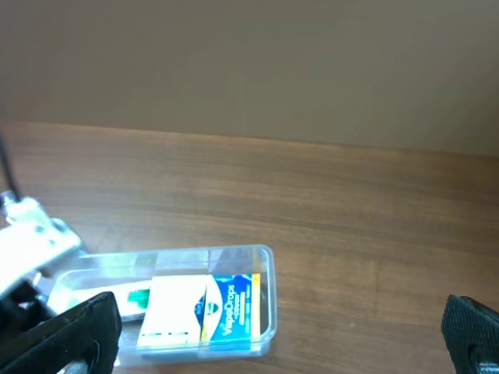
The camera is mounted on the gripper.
### The gripper must shift which way to line up with the box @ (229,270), left or right?
left

### Estimate how far from the lens the box is.
about 524 millimeters

